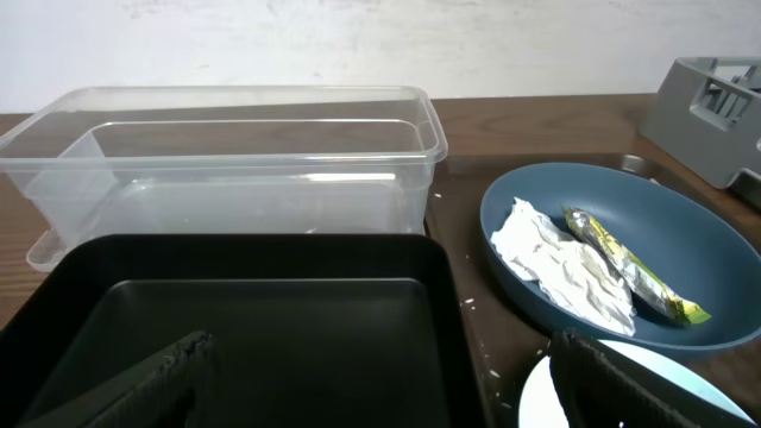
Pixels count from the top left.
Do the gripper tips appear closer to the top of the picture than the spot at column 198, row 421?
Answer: Yes.
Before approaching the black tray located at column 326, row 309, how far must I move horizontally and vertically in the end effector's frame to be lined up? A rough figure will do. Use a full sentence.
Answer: It's 4 cm left and 12 cm down in the gripper's frame.
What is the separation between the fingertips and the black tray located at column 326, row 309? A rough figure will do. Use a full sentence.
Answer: The black tray located at column 326, row 309 is located 20 cm from the end effector's fingertips.
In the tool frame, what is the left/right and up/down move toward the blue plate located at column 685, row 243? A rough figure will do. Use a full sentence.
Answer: It's 26 cm right and 9 cm down in the gripper's frame.
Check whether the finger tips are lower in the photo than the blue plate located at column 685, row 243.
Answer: Yes.
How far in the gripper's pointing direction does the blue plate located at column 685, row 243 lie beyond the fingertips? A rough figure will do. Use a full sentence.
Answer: The along-axis distance from the fingertips to the blue plate located at column 685, row 243 works out to 21 cm.
